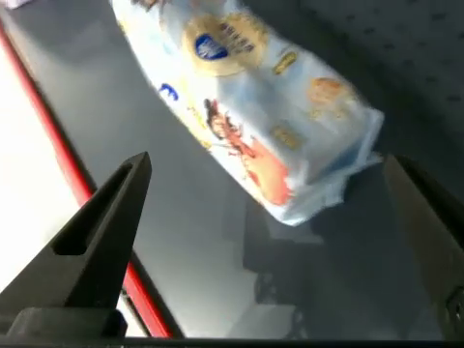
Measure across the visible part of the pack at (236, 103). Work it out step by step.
Actual size ~ 10.4 cm
Edges: (195, 137), (304, 49)
Size in the image = sqrt((304 - 195)**2 + (137 - 49)**2) = 140 px
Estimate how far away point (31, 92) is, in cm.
33.9
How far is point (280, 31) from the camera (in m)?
0.351
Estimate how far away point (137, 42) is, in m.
0.244
